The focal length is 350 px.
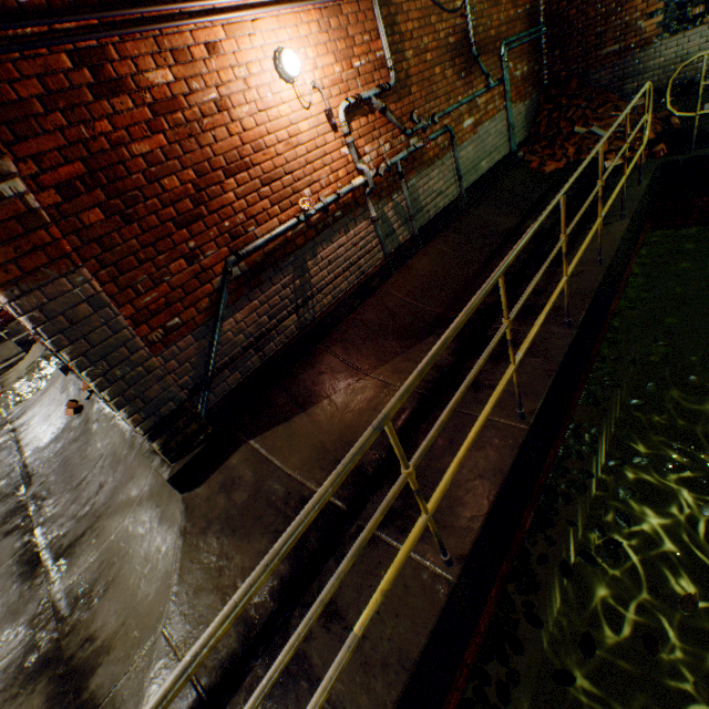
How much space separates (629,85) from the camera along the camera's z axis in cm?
709

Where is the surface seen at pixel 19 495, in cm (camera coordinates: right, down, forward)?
(-434, 183, 459)

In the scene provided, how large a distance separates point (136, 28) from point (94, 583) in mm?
4162

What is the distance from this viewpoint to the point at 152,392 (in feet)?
8.93

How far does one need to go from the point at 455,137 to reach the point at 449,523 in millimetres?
5672

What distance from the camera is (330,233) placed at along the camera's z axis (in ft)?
13.2

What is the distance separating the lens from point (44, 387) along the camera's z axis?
7.19 metres

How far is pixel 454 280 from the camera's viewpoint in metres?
4.65

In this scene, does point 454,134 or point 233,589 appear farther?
point 454,134

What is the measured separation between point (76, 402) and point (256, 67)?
517 cm

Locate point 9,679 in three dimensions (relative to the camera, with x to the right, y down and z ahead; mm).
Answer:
(-2519, 2374, 2588)

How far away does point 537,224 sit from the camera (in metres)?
2.45

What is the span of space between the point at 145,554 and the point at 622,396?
28.1 feet

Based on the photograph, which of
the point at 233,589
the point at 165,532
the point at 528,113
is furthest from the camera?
the point at 528,113

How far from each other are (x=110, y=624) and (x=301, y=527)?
95.4 inches

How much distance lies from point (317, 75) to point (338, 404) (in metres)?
3.34

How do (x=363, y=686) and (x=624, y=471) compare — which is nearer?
(x=363, y=686)

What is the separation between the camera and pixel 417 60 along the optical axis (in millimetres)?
4688

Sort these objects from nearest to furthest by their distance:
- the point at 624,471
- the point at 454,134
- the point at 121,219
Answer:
the point at 121,219, the point at 454,134, the point at 624,471

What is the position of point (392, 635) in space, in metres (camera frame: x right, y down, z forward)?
(0.21, 1.57, 1.98)

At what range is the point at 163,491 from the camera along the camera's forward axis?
309 cm

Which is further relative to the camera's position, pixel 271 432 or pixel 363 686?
pixel 271 432

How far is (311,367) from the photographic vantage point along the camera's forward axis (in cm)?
374
